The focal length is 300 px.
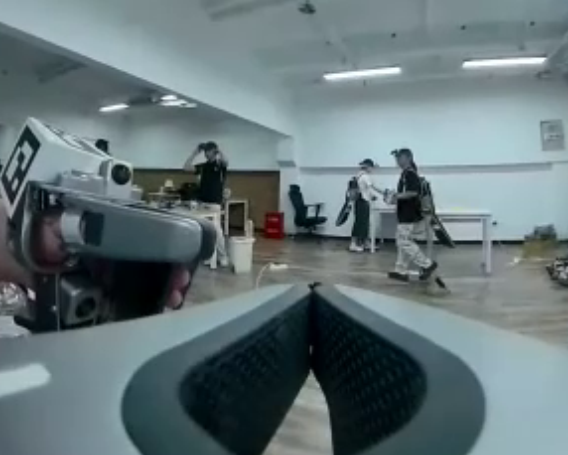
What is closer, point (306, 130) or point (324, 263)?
point (324, 263)

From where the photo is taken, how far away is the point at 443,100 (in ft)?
14.859

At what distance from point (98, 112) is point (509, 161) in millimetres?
9379

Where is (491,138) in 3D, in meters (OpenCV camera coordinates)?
(3.587, -1.369, 4.312)

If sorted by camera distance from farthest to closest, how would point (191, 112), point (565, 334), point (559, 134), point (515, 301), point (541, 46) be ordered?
point (191, 112)
point (559, 134)
point (541, 46)
point (515, 301)
point (565, 334)

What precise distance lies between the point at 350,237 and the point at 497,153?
10.125 ft

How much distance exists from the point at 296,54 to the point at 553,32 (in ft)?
14.005

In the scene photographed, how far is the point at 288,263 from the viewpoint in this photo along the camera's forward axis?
14.127ft

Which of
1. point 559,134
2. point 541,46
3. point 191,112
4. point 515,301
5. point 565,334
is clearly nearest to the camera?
point 565,334

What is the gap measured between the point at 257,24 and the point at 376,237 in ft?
13.571

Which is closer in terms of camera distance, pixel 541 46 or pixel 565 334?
pixel 565 334

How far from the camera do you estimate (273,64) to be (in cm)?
477.8

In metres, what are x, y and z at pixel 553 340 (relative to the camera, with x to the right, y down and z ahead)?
(1.779, 0.908, 1.650)

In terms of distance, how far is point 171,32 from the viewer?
303.1 centimetres

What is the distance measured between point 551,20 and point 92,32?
5761mm

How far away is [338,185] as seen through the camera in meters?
5.663

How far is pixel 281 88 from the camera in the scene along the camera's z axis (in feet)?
17.649

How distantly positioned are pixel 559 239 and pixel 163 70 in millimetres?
6569

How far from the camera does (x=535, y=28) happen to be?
281.8 centimetres

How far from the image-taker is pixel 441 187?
487.9 centimetres

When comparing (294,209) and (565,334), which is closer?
(565,334)

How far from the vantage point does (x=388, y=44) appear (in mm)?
3965

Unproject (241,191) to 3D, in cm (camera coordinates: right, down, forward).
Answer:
(-91.9, -74.3, 643.5)
